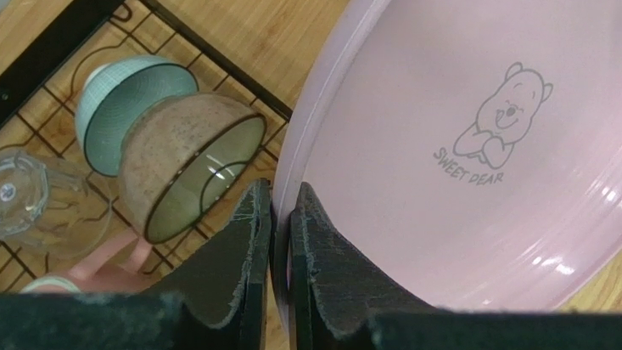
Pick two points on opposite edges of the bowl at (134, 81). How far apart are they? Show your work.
Actual size ≈ 9.4 cm
Edge pixels: (82, 146), (166, 58)
Apparent size = √((166 − 82)² + (146 − 58)²) = 122 px
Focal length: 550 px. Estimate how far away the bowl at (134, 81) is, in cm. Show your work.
Distance from the camera = focal length × actual size ÷ apparent size = 550 × 9.4 ÷ 122 = 42.4 cm
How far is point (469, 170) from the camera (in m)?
0.19
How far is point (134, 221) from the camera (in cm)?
39.2
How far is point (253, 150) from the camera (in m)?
0.48
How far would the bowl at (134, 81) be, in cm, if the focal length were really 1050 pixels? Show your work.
Distance from the camera = focal length × actual size ÷ apparent size = 1050 × 9.4 ÷ 122 = 80.9 cm
